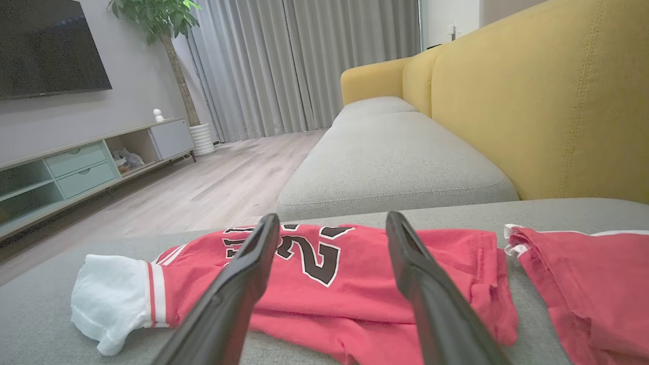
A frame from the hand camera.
what is distance of the TV cabinet at pixel (76, 162) to the camera I'd estimate 1.80 metres.
Out of the spot at pixel (228, 176) and the garment at pixel (329, 275), which one is the farther away? The spot at pixel (228, 176) is the more distant one.
For this image, is the camera closer to the spot at pixel (404, 324) or not, when compared with the spot at pixel (193, 189)? yes
What depth does the camera see the spot at pixel (68, 221) at? About 1.86 metres.
In this picture, how far from the camera is the spot at pixel (150, 48)? Roughly 2.98 metres from the viewpoint.
Measure the straight-line distance from the garment at pixel (329, 275) to the TV cabinet at pixel (76, 162). 2.32 metres
Camera distance of the spot at pixel (260, 50)? Maybe 3.51 metres.
The spot at pixel (150, 48) from the spot at pixel (228, 176), distance? I'd say 1.98 metres.
